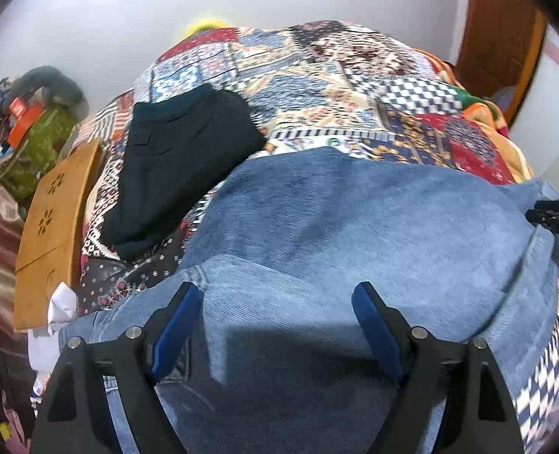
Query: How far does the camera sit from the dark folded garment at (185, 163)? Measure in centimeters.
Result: 25.5
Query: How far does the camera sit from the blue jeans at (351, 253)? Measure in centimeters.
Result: 14.3
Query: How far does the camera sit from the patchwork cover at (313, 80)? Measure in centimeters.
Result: 30.5
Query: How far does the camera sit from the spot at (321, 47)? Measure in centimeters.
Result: 41.9
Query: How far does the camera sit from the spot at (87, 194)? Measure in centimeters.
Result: 40.9
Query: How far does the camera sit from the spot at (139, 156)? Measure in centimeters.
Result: 29.2
